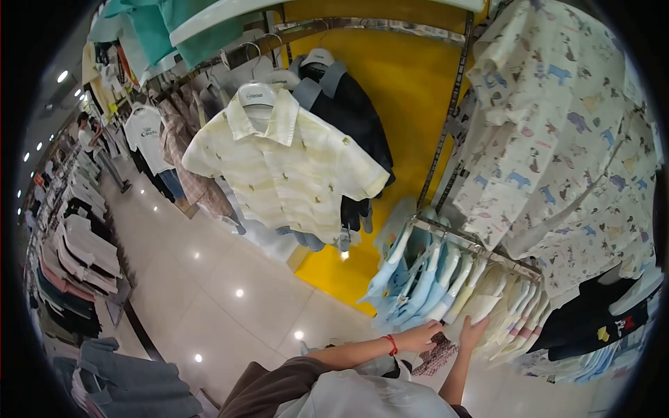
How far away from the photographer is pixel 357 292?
119.1cm

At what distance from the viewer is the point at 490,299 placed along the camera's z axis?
1.446 feet

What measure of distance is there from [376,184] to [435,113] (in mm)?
309

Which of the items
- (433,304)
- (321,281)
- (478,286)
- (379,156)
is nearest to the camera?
(379,156)

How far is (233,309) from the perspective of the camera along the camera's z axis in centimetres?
131.6

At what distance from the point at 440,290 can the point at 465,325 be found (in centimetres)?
12.6

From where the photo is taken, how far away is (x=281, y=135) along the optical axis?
1.130 ft

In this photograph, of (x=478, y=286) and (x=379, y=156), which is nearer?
(x=379, y=156)

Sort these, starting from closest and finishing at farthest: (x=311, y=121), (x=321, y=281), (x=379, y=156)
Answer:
(x=311, y=121) → (x=379, y=156) → (x=321, y=281)

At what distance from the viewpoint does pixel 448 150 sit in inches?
21.60

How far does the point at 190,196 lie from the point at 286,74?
534mm

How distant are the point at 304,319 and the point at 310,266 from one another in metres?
0.358

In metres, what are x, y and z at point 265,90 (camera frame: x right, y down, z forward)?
(-0.127, -0.213, 0.294)

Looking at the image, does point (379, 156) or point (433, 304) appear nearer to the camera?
point (379, 156)

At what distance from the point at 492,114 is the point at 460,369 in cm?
52.7

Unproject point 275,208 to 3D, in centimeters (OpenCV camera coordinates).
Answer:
(-17.8, -2.6, 55.3)

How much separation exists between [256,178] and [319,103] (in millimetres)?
227

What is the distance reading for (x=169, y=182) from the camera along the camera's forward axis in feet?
3.706

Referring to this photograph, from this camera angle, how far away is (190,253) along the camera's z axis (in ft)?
4.856

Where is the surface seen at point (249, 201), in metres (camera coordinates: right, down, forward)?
(-0.252, -0.046, 0.547)

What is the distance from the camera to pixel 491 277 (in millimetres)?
569

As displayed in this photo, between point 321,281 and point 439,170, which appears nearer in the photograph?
point 439,170

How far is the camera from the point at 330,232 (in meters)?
0.558
